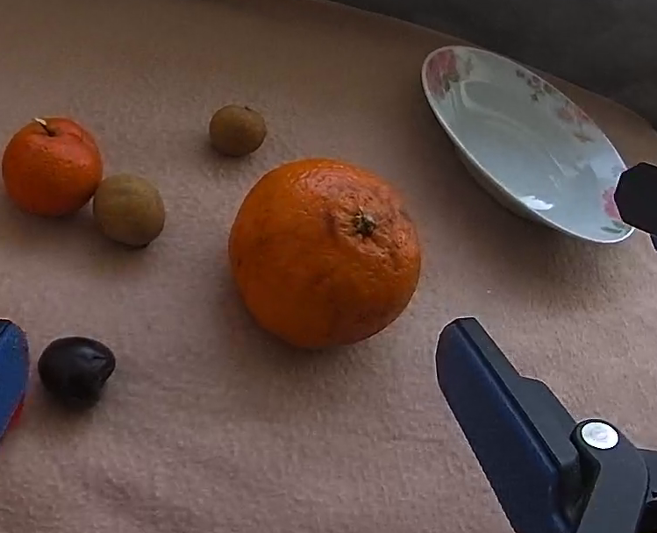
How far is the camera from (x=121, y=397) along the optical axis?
165 millimetres

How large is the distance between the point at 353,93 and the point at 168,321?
0.20 metres

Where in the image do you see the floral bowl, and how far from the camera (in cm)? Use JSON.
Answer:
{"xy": [525, 152], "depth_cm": 35.9}

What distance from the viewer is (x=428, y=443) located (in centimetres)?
20.2

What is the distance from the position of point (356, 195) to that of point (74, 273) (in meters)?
0.11

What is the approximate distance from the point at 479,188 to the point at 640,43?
293 mm

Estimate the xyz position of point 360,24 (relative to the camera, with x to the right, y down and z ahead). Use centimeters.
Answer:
(2.8, -17.3, 36.2)

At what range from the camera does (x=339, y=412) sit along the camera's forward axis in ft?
0.64

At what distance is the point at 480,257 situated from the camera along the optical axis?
0.28 metres

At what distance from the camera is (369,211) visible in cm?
18.7

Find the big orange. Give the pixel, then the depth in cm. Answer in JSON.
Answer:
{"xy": [325, 251], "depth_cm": 17.7}

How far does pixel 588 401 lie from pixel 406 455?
114 mm

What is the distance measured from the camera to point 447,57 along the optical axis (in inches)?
13.72

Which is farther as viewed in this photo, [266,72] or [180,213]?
[266,72]

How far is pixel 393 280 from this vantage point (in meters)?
0.19

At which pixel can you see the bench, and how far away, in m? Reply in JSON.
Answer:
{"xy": [245, 512], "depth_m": 0.160}

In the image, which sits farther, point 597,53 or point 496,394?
point 597,53

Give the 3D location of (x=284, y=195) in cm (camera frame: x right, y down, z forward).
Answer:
(-1.5, -2.4, 18.3)

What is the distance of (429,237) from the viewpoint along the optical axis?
27.3cm
